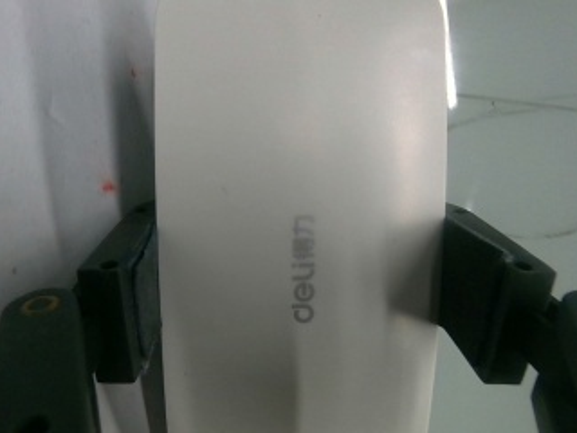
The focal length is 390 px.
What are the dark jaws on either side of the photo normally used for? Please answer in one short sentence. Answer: They are normally used for gripping and holding objects.
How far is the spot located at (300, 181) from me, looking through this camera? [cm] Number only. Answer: 8.1
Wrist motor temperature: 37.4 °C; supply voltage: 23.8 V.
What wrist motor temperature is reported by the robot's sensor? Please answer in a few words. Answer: 37.4 °C
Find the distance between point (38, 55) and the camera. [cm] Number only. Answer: 8.2
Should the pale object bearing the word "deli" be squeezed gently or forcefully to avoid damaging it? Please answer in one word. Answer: Gently
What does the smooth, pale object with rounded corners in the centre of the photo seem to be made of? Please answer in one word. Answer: Plastic
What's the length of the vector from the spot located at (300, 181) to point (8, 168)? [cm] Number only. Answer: 5.9
